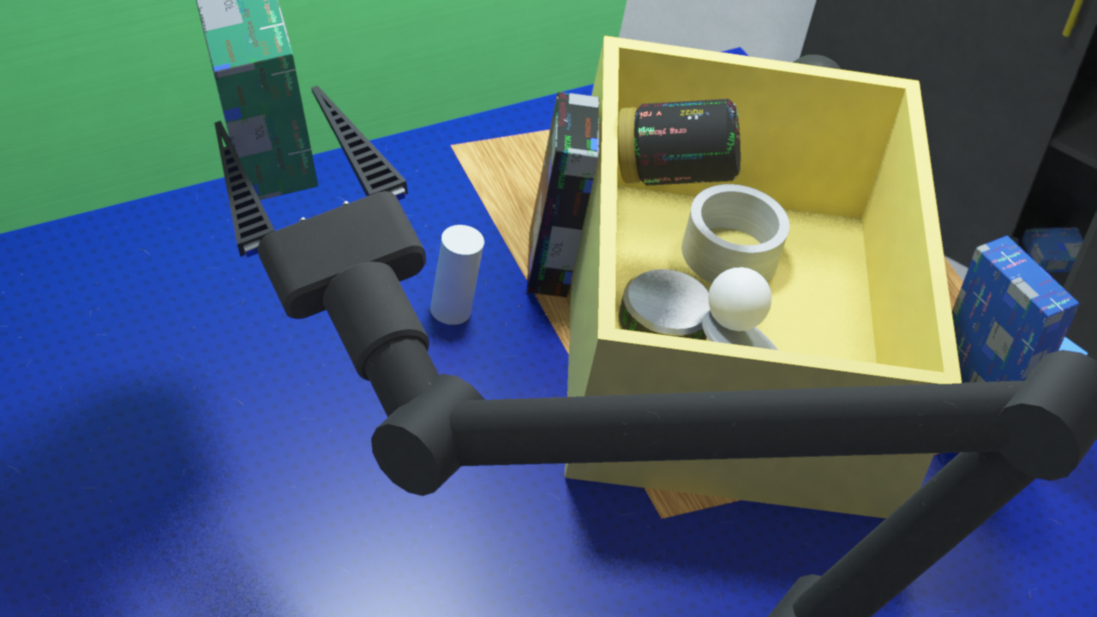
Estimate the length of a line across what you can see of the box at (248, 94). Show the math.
True span ≈ 5.9 cm
Edge pixels: (220, 102), (297, 83)
Span in pixels = √((297 − 220)² + (102 − 83)²) = 79 px
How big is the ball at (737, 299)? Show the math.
True span ≈ 5.6 cm
Edge pixels: (708, 299), (771, 299)
Span in pixels = 771 − 708 = 63 px
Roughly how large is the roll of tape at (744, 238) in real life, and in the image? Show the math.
True span ≈ 9.3 cm
Edge pixels: (686, 223), (783, 249)
Span in pixels = √((783 − 686)² + (249 − 223)²) = 100 px
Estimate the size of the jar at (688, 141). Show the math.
True span ≈ 10.7 cm
Edge pixels: (618, 146), (739, 139)
Span in pixels = √((739 − 618)² + (146 − 139)²) = 121 px
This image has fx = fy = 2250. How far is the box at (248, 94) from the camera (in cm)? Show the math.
Depth = focal length × true span / span in pixels = 2250 × 5.9 / 79 = 168.0 cm
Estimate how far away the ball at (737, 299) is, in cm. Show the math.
Depth = focal length × true span / span in pixels = 2250 × 5.6 / 63 = 200.0 cm
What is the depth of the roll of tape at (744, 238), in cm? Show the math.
Depth = focal length × true span / span in pixels = 2250 × 9.3 / 100 = 209.2 cm
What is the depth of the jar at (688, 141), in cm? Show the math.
Depth = focal length × true span / span in pixels = 2250 × 10.7 / 121 = 199.0 cm
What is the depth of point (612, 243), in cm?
188.9
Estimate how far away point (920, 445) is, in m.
1.46
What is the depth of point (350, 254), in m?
1.63
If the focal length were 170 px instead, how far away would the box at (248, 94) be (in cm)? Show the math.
Depth = focal length × true span / span in pixels = 170 × 5.9 / 79 = 12.7 cm
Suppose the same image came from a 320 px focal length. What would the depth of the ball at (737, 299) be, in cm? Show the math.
Depth = focal length × true span / span in pixels = 320 × 5.6 / 63 = 28.4 cm
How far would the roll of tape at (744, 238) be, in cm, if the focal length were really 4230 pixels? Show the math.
Depth = focal length × true span / span in pixels = 4230 × 9.3 / 100 = 393.4 cm
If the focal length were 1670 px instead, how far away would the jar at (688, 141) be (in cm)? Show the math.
Depth = focal length × true span / span in pixels = 1670 × 10.7 / 121 = 147.7 cm
